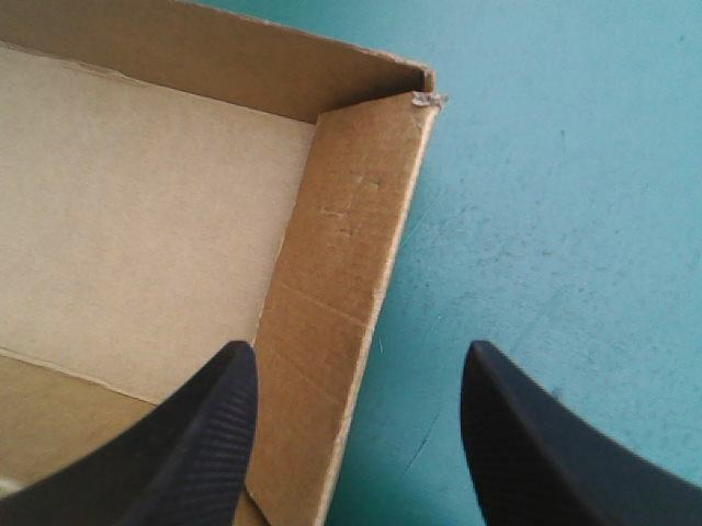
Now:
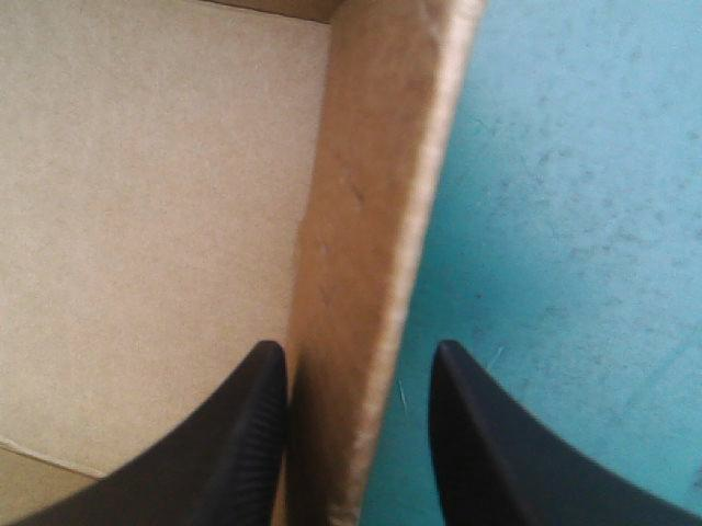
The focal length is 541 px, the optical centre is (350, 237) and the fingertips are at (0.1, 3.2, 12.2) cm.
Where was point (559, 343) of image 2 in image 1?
[472, 313]
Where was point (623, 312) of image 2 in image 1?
[506, 295]
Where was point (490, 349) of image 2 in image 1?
[434, 317]
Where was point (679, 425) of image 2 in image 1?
[539, 363]
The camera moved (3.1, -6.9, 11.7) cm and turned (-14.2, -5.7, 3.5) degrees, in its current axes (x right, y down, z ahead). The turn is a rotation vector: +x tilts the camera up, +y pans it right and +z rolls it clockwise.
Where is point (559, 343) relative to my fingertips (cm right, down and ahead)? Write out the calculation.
In image 1: (472, 313)
Lens distortion: small
Corrected for the turn = (472, 313) rotated by (14.2, 5.7, -3.5) degrees = (530, 169)
Disparity in y = 169 − 343 = -174 px
Pixels from centre = 169 − 237 = -68 px
Depth = (focal length × move down − pixels from centre × move ahead) / disparity = (541 × (-6.9) − (-68) × 11.7) / (-174) = (-3732.9 − (-795.6)) / (-174) = -2937.3 / (-174) = 16.9 cm
Right of the camera = (x − centre x) × depth / focal length = (559 − 350) × 16.9 / 541 = 6.5 cm
Down from the camera = (y − centre y) × depth / focal length = (343 − 237) × 16.9 / 541 = 3.3 cm
From the fingertips = (right, down, depth) − fingertips = (6.5, 3.3, 16.9) − (0.1, 3.2, 12.2) = (6.4, 0.1, 4.7) cm
Between the fingers? no
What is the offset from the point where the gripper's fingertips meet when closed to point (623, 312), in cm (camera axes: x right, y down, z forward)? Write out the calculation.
In image 1: (506, 295)
Lens distortion: small
Corrected for the turn = (506, 295) rotated by (14.2, 5.7, -3.5) degrees = (567, 148)
Disparity in y = 148 − 312 = -164 px
Pixels from centre = 148 − 237 = -89 px
Depth = (focal length × move down − pixels from centre × move ahead) / disparity = (541 × (-6.9) − (-89) × 11.7) / (-164) = (-3732.9 − (-1041.3)) / (-164) = -2691.6 / (-164) = 16.4 cm
Right of the camera = (x − centre x) × depth / focal length = (623 − 350) × 16.4 / 541 = 8.3 cm
Down from the camera = (y − centre y) × depth / focal length = (312 − 237) × 16.4 / 541 = 2.3 cm
From the fingertips = (right, down, depth) − fingertips = (8.3, 2.3, 16.4) − (0.1, 3.2, 12.2) = (8.2, -0.9, 4.2) cm
Between the fingers? no
